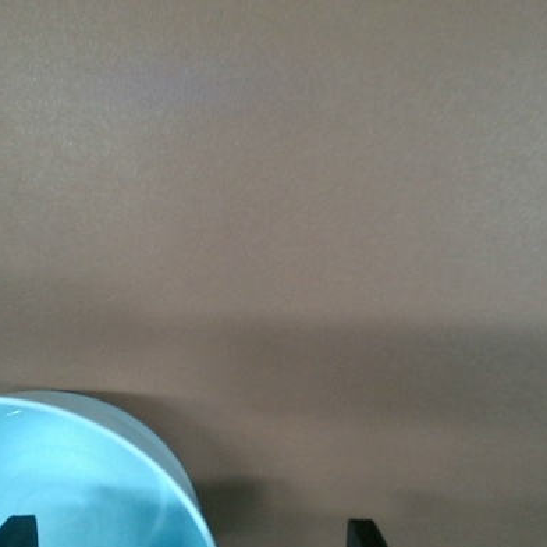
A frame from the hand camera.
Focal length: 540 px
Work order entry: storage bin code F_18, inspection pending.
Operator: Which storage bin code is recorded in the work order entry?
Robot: Bin code F_18
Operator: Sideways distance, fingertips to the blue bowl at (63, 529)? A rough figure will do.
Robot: Left 5 cm
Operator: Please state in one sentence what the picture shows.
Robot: The picture shows a light blue bowl, partly out of frame, on a plain brownish surface, with two dark gripper tips at the bottom edge.
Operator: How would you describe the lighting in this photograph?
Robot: The lighting is rather dim, with soft shadows falling across the surface.
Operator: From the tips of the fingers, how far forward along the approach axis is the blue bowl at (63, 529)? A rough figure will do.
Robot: 2 cm
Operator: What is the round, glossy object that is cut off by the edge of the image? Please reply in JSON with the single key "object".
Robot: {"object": "bowl"}
